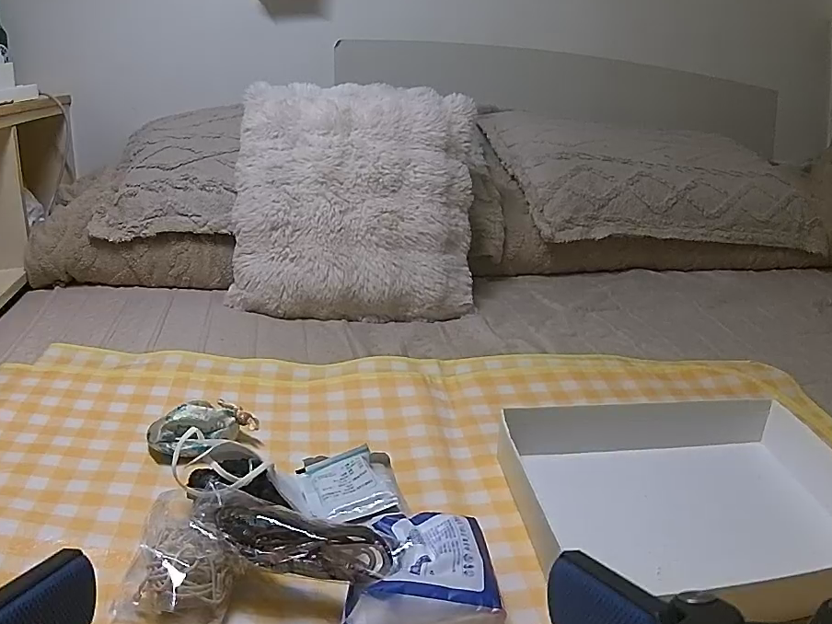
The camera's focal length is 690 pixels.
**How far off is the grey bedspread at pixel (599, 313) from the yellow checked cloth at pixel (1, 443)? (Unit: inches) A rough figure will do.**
Roughly 33 in.

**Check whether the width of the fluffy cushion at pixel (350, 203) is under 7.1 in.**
No.

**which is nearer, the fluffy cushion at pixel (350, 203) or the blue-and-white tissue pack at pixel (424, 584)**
It's the blue-and-white tissue pack.

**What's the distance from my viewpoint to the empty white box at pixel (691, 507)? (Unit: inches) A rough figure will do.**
Its depth is about 21 in.

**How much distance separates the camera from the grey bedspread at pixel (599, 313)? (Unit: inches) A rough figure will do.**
39 in from the camera.

